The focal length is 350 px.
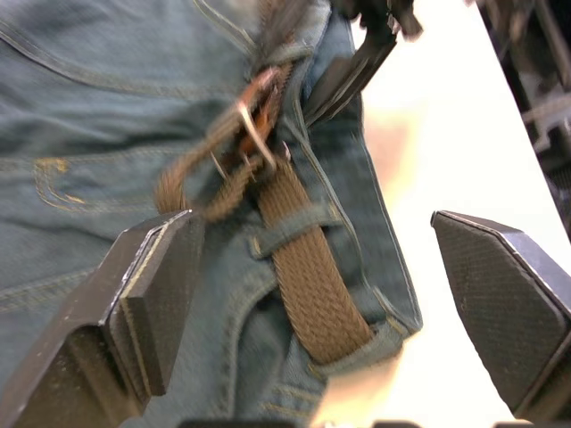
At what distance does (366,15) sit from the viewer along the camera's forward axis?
207 millimetres

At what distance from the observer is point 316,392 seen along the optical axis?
6.95 inches

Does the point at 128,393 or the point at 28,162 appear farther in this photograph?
the point at 28,162

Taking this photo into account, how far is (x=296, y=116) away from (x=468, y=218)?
146mm

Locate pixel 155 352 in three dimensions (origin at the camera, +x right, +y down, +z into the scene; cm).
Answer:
(-2.4, 2.6, 6.6)

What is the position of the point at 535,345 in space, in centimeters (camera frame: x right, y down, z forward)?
(4.7, 2.5, 6.4)

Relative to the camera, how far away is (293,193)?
20.3 centimetres

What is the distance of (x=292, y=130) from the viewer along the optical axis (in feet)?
0.704

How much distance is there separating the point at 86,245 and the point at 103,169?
1.90 inches

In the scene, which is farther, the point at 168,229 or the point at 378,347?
the point at 378,347

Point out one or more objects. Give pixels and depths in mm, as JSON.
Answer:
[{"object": "belt", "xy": [308, 285], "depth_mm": 186}]

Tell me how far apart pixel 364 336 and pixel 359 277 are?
36 mm

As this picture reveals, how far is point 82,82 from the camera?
0.244 metres

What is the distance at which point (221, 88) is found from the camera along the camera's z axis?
26.0 centimetres

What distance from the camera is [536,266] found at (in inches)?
2.54

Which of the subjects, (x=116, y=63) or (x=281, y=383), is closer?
(x=281, y=383)

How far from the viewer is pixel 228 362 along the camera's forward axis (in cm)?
17.5

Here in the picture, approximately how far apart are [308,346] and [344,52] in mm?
221
